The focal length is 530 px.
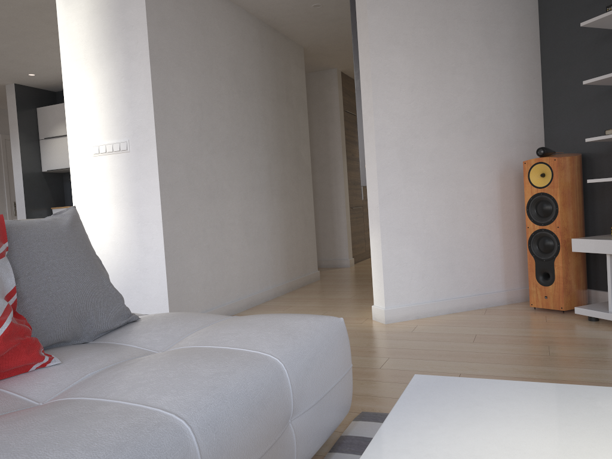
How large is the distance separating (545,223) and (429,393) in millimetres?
2845

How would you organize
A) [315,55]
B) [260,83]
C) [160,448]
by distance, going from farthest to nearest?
[315,55]
[260,83]
[160,448]

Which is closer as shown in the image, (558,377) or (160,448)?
(160,448)

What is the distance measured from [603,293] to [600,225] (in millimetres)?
459

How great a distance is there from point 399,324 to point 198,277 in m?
1.42

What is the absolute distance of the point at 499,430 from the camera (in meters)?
0.79

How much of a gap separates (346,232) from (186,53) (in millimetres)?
3523

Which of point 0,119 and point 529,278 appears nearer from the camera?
point 529,278

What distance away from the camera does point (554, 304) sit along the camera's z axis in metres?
3.44

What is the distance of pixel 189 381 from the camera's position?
3.86 feet

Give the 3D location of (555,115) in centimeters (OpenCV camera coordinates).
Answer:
(181, -82, 384)

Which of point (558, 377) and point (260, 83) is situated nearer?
point (558, 377)

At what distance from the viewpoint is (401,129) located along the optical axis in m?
3.49

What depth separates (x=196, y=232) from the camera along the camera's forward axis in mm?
3722

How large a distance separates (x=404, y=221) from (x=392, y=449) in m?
2.84

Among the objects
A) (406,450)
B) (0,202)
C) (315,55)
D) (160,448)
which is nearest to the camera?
(406,450)

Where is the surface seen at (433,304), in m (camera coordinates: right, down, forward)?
(0.86, 0.51, 3.59)

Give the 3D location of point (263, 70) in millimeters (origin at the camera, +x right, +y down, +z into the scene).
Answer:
(-380, -1437, 4782)

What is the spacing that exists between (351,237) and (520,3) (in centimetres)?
362

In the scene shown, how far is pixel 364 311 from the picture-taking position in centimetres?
390

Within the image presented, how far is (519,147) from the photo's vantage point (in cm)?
386

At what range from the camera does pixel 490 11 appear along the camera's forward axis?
375 centimetres

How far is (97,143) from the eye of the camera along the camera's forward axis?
3.56 m
